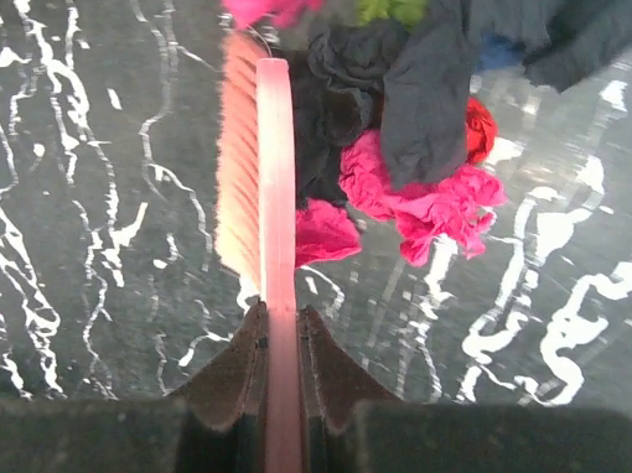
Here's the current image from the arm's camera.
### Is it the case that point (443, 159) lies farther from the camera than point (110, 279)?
Nope

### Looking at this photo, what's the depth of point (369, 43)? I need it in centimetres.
~17.2 centimeters

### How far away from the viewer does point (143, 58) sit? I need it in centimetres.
~22.7 centimeters

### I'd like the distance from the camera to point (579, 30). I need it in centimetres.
~17.0 centimeters

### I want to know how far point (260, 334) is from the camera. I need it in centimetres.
~11.4 centimeters

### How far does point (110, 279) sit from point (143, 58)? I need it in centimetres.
~13.7 centimeters

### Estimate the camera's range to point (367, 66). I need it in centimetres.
~17.1 centimeters

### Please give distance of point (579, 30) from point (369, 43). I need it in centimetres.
~7.0 centimeters

